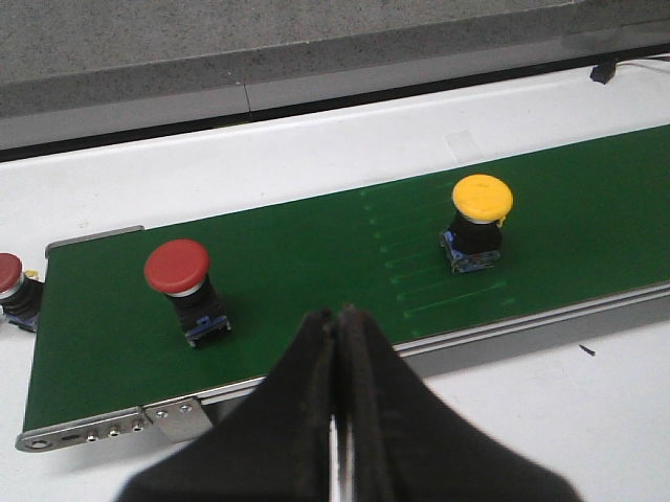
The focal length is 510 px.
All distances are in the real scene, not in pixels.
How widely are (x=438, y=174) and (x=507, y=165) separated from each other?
2.33 inches

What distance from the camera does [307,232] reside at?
41.0 cm

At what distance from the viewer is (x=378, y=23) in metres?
0.542

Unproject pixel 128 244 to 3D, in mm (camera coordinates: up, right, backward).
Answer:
(-13, -166, -412)

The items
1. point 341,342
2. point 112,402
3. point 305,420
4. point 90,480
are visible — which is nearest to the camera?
point 305,420

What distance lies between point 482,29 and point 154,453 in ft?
1.662

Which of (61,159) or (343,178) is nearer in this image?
(343,178)

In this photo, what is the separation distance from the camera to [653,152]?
1.448 feet

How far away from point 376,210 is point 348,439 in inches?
12.90

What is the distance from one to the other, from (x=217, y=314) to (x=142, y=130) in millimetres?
337

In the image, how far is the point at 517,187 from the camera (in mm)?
424

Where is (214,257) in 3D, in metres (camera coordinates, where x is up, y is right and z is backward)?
(-0.023, -0.095, -0.399)

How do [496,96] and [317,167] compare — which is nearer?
[317,167]

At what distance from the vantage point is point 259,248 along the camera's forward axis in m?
0.403

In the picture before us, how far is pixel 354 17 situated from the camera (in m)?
0.551

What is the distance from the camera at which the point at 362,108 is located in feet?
1.986

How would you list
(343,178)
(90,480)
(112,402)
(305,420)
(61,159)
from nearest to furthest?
(305,420) → (112,402) → (90,480) → (343,178) → (61,159)

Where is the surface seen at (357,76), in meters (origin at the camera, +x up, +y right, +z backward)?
(0.173, 0.025, -0.588)

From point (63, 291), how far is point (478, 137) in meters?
0.429

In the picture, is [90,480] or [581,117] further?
[581,117]

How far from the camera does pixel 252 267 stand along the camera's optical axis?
15.42 inches

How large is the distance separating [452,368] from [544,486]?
362mm

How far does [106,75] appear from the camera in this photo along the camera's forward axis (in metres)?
0.519
